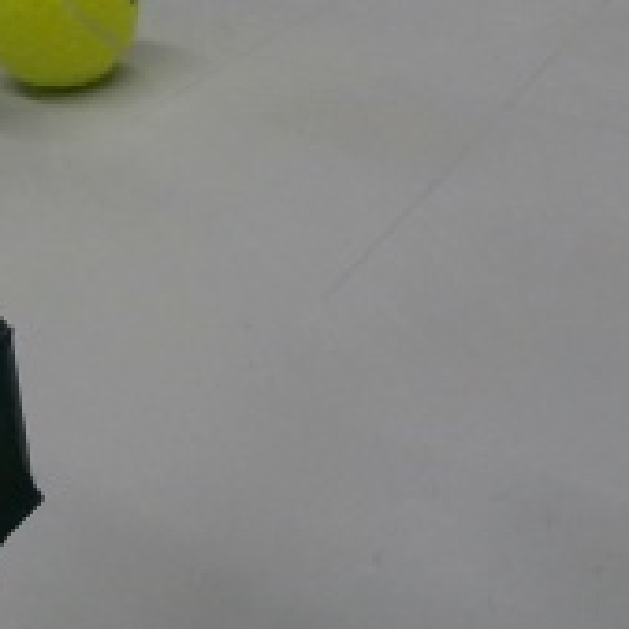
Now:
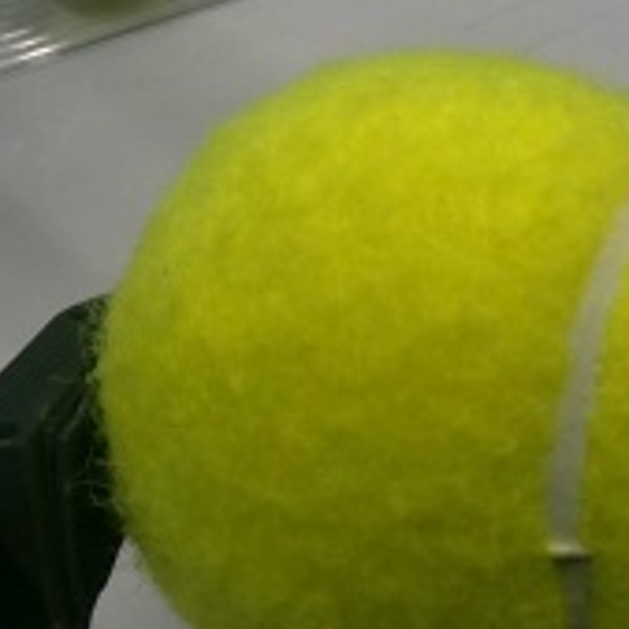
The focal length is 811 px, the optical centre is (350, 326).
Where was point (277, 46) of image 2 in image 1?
out of view
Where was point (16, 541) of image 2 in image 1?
on the gripper
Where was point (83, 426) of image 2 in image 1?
on the gripper
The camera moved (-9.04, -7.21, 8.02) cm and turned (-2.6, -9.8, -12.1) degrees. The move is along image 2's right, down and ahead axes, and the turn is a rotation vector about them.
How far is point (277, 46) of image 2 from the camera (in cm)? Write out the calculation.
In image 1: out of view, so can't triangulate
Estimated depth ≈ 30.2 cm
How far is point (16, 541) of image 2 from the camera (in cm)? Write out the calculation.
In image 1: it moves with the camera, so can't triangulate
Estimated depth ≈ 6.8 cm
